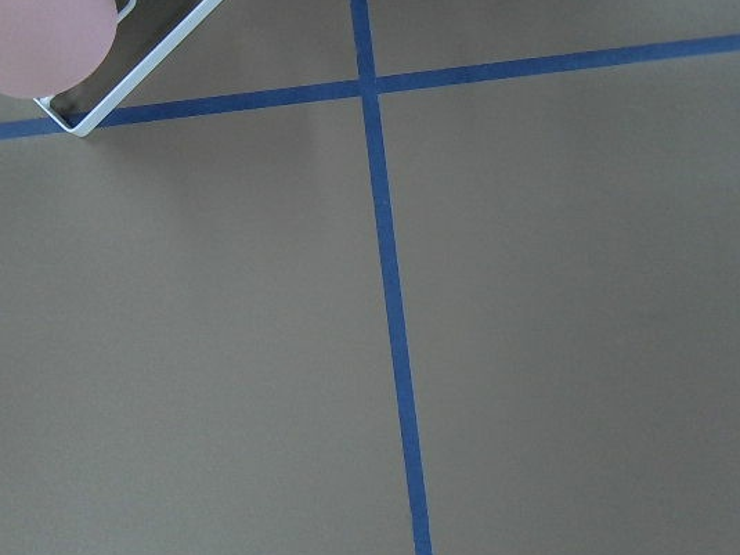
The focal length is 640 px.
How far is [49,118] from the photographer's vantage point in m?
0.38

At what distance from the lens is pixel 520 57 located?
0.38 m

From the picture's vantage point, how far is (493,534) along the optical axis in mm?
381

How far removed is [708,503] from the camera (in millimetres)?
381

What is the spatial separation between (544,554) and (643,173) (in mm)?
231

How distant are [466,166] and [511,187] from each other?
0.094 feet

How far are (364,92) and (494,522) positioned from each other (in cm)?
26.4

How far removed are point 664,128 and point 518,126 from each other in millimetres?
86

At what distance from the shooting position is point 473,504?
381 millimetres

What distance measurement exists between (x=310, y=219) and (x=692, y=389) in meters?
0.24

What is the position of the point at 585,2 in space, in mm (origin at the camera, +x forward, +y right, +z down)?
(374, 126, -161)

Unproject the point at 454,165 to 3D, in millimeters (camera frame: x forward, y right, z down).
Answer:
(376, 49, -66)

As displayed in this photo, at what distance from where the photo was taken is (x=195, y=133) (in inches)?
14.79

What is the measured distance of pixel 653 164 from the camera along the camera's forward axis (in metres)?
0.38

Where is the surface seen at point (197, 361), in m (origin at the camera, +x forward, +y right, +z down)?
(0.379, -0.102, 0.050)

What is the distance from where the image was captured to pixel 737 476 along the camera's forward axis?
38.0cm

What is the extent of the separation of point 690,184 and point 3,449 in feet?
1.42

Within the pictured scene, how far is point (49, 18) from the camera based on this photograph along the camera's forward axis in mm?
280
